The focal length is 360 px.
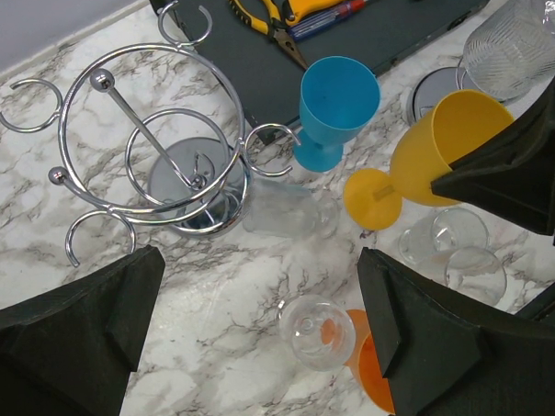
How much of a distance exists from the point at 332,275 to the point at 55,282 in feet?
1.240

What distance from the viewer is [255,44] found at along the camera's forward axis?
522mm

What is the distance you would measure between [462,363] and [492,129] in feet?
0.937

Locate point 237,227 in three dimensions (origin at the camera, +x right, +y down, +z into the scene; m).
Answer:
(-0.057, 0.027, 0.510)

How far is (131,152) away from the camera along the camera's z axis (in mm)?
525

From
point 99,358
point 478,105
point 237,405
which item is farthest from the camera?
point 237,405

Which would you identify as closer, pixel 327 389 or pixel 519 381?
pixel 519 381

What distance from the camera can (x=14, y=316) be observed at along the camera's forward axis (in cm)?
7.7

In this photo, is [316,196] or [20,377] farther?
[316,196]

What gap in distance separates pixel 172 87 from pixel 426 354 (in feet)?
1.806

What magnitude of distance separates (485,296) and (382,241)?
220 mm

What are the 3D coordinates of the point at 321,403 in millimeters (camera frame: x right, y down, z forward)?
(57, 256, 466)

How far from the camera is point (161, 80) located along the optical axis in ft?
1.810

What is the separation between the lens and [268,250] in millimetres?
505

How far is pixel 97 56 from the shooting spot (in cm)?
55.5

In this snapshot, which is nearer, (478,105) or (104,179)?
(478,105)

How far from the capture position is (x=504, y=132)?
8.71 inches

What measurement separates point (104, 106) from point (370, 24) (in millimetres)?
418

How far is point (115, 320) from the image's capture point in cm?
10.6

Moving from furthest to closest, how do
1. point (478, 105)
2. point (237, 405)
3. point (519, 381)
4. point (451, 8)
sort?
point (451, 8) > point (237, 405) > point (478, 105) > point (519, 381)

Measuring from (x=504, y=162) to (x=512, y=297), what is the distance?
39.0 centimetres

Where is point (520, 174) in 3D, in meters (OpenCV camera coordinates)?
(0.142, -0.019, 0.210)

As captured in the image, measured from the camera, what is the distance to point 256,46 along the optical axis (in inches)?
20.52
